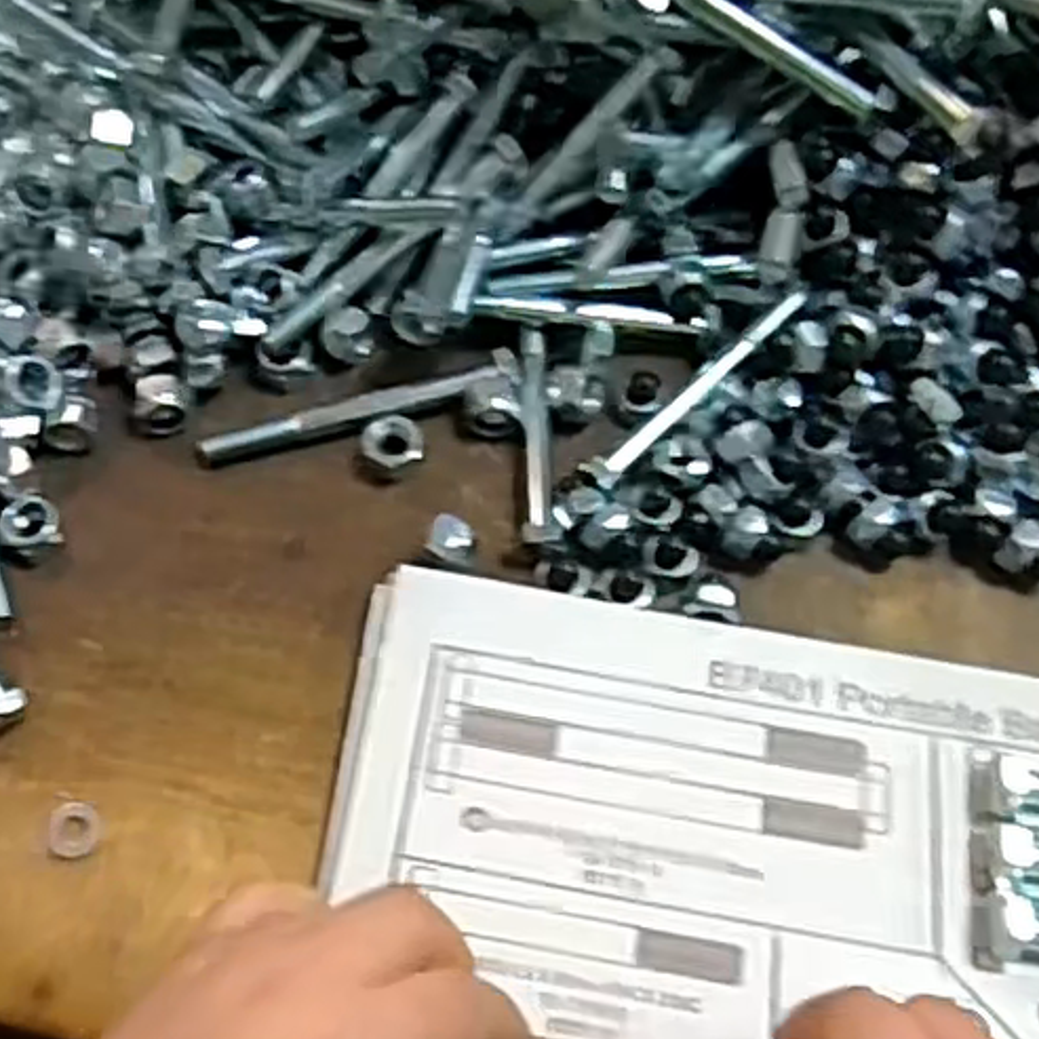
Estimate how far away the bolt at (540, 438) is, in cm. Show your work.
Edges: (533, 328), (540, 547)
Physical size: about 7.1 cm
Size in pixels = sqrt((540 - 533)^2 + (547 - 328)^2) = 219 px
Focal length: about 1300 px
Depth = focal length * physical size / size in pixels = 1300 * 7.1 / 219 = 42.1 cm
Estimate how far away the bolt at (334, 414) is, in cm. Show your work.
Edges: (198, 457), (511, 373)
Physical size: about 10.6 cm
Size in pixels = sqrt((511 - 198)^2 + (457 - 373)^2) = 324 px
Depth = focal length * physical size / size in pixels = 1300 * 10.6 / 324 = 42.5 cm
